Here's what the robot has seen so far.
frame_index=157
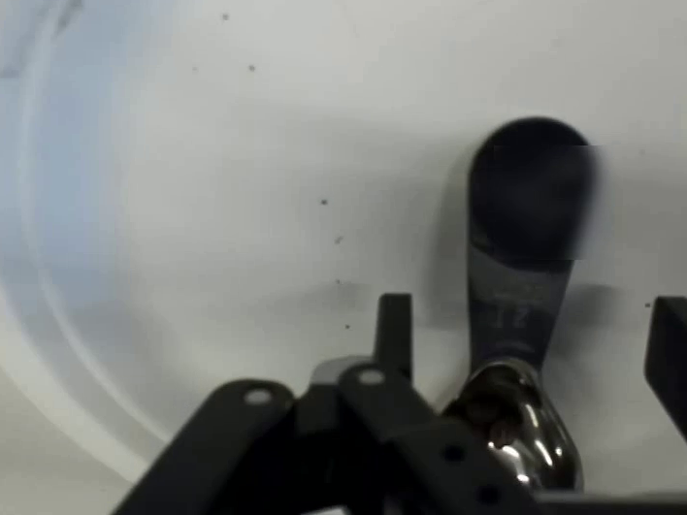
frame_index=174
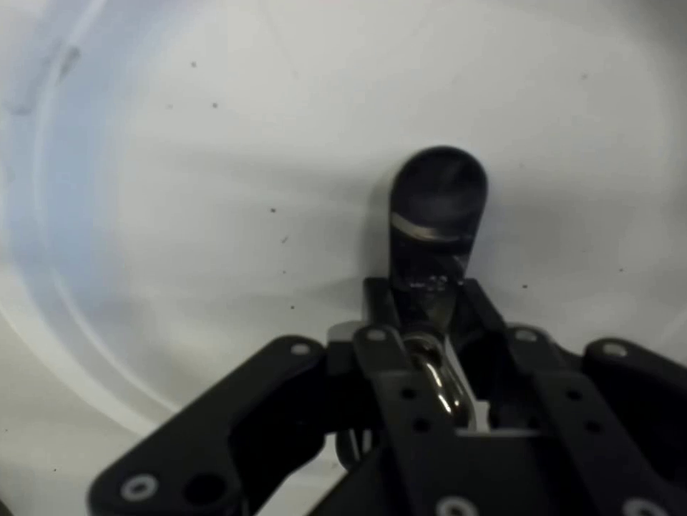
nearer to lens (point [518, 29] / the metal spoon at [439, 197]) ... Point [518, 29].
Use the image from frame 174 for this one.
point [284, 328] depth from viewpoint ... 18.1 cm.
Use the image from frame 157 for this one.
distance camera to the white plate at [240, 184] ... 16.3 cm.
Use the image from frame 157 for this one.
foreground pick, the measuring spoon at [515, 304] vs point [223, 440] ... Point [223, 440].
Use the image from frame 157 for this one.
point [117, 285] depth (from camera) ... 17.7 cm.
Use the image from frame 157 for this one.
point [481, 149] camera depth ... 15.5 cm.
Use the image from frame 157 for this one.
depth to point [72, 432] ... 18.3 cm.
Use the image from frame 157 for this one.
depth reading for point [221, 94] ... 15.2 cm.
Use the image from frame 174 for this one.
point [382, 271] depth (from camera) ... 17.0 cm.
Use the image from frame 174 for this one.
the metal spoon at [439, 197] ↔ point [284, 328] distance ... 7.0 cm.
